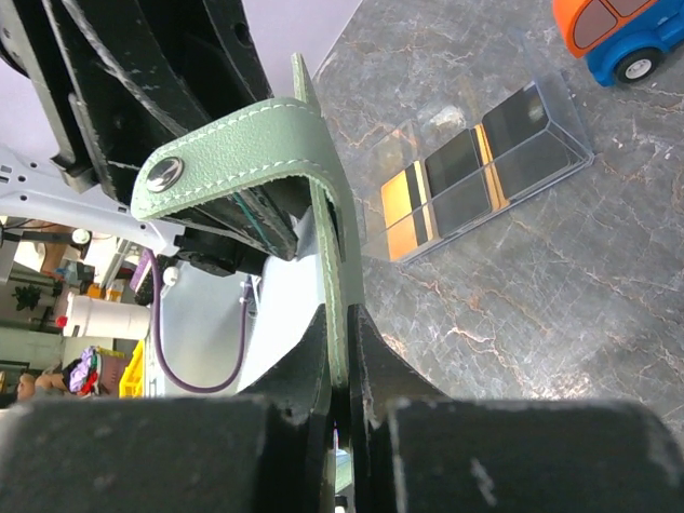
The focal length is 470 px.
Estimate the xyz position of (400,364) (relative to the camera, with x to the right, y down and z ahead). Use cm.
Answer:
(1.2, 2.2, 9.4)

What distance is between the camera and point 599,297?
29.7 cm

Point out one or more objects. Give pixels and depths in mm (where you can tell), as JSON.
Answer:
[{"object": "orange-and-blue toy car", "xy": [648, 30], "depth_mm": 288}, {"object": "clear tray", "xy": [562, 127]}, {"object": "green cover", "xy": [335, 246], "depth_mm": 104}]

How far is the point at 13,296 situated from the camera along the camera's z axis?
4935mm

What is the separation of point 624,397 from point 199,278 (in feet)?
2.425

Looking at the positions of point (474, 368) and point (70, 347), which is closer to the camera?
point (474, 368)

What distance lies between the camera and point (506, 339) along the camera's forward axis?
343 mm

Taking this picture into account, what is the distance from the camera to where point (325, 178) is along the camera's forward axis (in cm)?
9.9

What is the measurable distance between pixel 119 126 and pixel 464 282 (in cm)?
28.9

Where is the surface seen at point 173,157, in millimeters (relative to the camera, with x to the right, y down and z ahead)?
(-37, -22, 102)

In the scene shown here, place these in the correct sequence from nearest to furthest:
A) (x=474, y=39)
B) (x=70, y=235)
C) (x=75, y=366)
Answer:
(x=474, y=39), (x=70, y=235), (x=75, y=366)

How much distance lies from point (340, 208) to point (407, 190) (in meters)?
0.349

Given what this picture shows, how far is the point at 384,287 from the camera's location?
1.519 feet

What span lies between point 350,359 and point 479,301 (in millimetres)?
293

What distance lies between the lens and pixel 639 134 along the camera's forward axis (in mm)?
301

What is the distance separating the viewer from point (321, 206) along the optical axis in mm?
104

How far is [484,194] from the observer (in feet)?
1.249

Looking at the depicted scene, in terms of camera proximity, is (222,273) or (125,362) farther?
(125,362)
